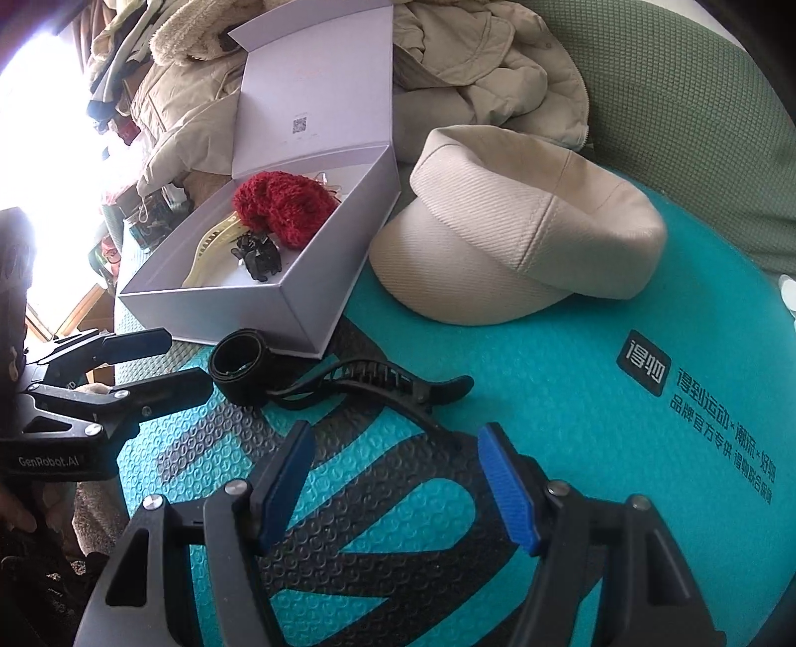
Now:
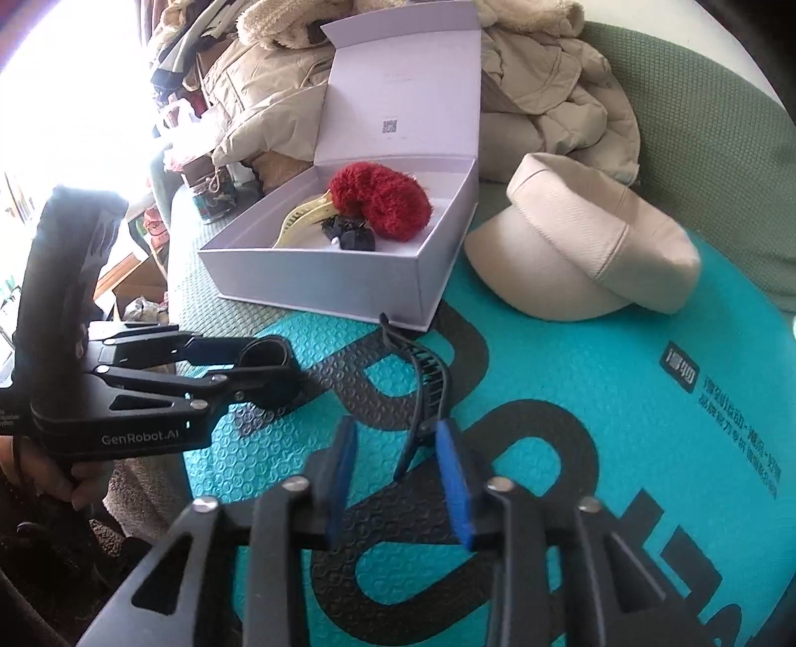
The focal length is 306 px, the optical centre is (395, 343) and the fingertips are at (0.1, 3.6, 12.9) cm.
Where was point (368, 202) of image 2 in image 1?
[268, 215]
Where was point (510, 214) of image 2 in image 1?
[415, 204]
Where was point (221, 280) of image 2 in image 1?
[143, 321]
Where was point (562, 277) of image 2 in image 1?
[476, 273]
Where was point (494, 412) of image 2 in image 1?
[393, 451]
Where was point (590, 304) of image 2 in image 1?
[516, 301]
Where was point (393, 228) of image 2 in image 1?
[295, 239]
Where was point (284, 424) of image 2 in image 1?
[195, 470]
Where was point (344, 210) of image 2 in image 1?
[252, 226]
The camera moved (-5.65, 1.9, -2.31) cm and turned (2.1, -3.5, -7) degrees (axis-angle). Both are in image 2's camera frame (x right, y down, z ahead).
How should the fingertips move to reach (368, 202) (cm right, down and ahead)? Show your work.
Same point in image 1: (268, 215)
Lens distortion: too large to triangulate
Depth by eye ≈ 27.1 cm
Right of the camera ≈ -2.7 cm
Down from the camera ≈ -13.6 cm
Offset = (right, down, depth) - fingertips = (-2.7, -13.6, 27.1) - (0.1, 3.6, 12.9) = (-2.8, -17.2, 14.2) cm
Between the fingers? no
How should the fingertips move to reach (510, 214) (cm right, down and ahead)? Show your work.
Same point in image 1: (415, 204)
Lens distortion: too large to triangulate
Depth by eye ≈ 22.6 cm
Right of the camera ≈ 9.5 cm
Down from the camera ≈ -10.8 cm
Offset = (right, down, depth) - fingertips = (9.5, -10.8, 22.6) - (0.1, 3.6, 12.9) = (9.4, -14.4, 9.7) cm
Between the fingers? no
